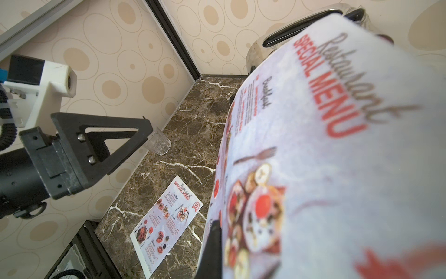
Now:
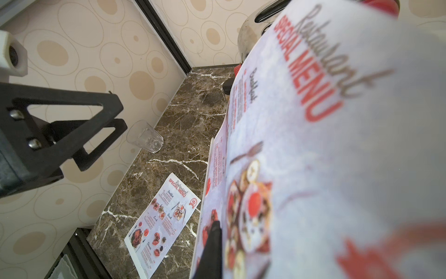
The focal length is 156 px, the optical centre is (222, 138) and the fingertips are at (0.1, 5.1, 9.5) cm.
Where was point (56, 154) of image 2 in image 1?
[105, 168]
